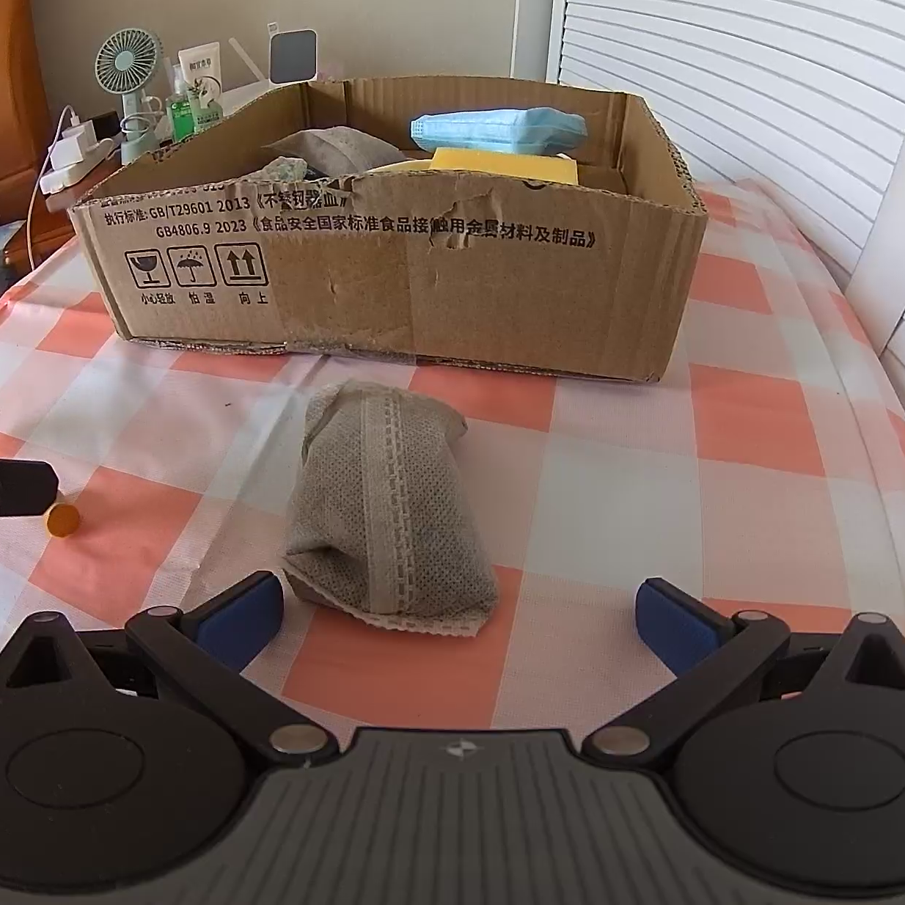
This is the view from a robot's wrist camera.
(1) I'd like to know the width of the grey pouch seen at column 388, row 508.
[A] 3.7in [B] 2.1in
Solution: [B]
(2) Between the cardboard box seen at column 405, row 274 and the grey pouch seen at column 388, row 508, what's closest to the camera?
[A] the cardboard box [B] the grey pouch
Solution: [B]
